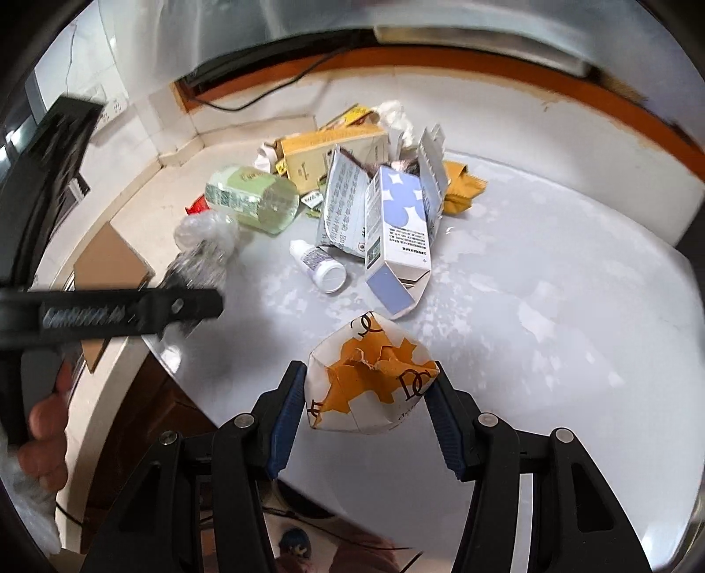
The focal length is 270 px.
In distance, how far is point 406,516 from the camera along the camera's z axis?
131 millimetres

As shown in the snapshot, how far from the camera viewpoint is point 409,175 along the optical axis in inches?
8.46

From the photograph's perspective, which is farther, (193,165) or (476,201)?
(193,165)

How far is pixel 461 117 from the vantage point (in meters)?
0.28

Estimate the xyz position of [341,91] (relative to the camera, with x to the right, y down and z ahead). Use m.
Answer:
(-0.028, -0.318, 0.324)

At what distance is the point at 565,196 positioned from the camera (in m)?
0.26

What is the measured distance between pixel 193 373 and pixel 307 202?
21.5 centimetres

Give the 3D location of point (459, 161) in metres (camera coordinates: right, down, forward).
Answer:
(0.133, -0.186, 0.312)

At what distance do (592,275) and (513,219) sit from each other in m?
0.10

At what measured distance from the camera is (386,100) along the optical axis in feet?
1.02

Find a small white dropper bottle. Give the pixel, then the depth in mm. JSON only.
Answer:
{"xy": [320, 265], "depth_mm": 206}

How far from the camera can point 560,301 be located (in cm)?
18.9

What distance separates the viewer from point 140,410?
27.9cm

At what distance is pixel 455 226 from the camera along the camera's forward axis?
24.8 centimetres

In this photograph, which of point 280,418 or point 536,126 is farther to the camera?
point 536,126

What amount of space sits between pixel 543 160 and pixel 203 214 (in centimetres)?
42.1

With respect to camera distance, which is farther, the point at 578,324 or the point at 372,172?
the point at 372,172

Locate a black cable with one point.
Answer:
[265, 94]

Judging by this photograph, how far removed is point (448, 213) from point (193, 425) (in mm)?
527
